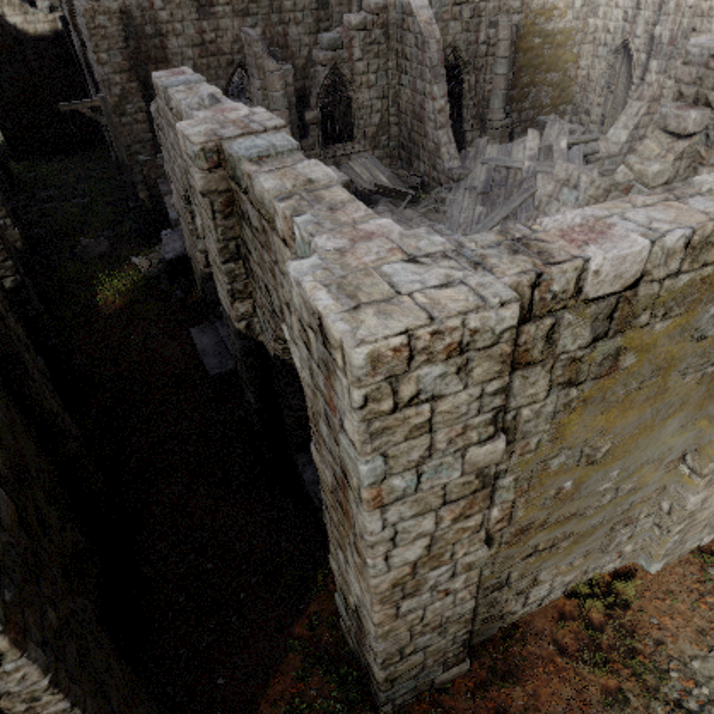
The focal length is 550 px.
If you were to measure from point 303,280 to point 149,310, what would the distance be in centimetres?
1373

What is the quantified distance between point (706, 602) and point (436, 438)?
6.59m

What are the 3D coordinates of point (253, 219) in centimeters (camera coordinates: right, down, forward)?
(-124, -165, 681)

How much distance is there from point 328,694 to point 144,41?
76.4 ft

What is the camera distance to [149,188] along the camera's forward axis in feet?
68.2

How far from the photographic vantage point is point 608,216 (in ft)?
16.0

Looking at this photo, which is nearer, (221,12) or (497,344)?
(497,344)

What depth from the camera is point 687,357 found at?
18.5 feet

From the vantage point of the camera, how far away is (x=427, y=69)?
20.3 meters

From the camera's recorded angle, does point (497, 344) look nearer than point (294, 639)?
Yes

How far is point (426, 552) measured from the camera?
16.9 ft

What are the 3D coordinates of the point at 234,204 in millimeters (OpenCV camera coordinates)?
(-1655, -2069, 7693)

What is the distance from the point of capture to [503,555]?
21.1 ft

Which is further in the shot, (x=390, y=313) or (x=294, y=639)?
(x=294, y=639)

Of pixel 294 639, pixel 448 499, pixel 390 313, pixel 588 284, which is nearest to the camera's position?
pixel 390 313

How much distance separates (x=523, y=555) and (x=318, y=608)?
349cm

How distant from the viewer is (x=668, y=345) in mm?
5376

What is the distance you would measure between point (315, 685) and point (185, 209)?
11016 mm

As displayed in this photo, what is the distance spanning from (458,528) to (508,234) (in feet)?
8.98

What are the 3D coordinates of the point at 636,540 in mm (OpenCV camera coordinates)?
(4250, 2797, 8017)

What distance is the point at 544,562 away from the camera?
703 cm

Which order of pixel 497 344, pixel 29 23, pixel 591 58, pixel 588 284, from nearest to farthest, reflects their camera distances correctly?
pixel 497 344 → pixel 588 284 → pixel 591 58 → pixel 29 23

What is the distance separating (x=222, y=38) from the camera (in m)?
22.9
